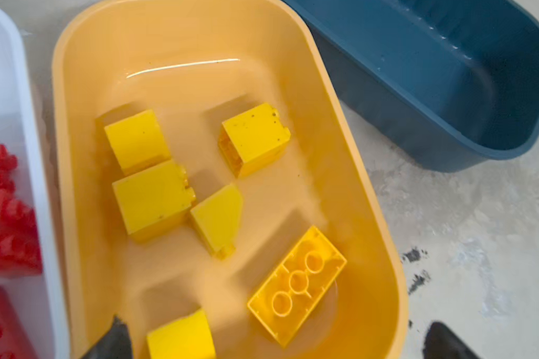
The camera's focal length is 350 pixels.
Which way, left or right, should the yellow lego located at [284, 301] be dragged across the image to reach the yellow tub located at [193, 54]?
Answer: left
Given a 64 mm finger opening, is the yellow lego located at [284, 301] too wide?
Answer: no
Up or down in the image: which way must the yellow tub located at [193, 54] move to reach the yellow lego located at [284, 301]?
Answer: down
